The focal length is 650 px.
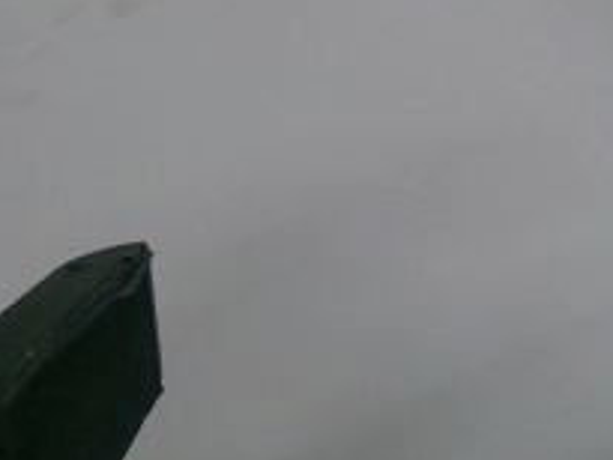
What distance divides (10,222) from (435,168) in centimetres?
12.4

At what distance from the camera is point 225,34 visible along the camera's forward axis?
0.236 metres

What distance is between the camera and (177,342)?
6.45 inches

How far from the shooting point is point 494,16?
224mm

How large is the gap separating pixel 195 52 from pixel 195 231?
80 millimetres

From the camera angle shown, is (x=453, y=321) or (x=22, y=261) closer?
(x=453, y=321)

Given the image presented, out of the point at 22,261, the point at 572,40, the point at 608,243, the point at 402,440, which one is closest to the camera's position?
the point at 402,440

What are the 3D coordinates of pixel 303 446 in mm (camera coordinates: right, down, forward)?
(0, 48, 143)

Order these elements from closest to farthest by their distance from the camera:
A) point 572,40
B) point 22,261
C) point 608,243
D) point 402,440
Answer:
1. point 402,440
2. point 608,243
3. point 22,261
4. point 572,40

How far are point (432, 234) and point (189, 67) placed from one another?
10.8cm

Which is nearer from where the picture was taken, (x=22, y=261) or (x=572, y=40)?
(x=22, y=261)

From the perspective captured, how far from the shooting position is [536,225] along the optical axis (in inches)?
6.67

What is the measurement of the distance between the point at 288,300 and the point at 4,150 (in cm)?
11.1

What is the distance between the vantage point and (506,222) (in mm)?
171

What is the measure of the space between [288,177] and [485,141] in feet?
0.196

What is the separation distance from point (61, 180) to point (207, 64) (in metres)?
0.063

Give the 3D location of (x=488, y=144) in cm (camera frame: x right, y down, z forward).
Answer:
(5.5, -2.5, 18.9)

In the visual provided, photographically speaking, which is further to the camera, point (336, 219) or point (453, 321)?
point (336, 219)

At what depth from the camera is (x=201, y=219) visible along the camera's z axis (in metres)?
0.187

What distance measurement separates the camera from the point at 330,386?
5.92 inches

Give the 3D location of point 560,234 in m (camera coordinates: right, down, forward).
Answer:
(0.068, 0.001, 0.167)

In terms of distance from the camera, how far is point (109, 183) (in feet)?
0.657

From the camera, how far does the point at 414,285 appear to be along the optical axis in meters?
0.164
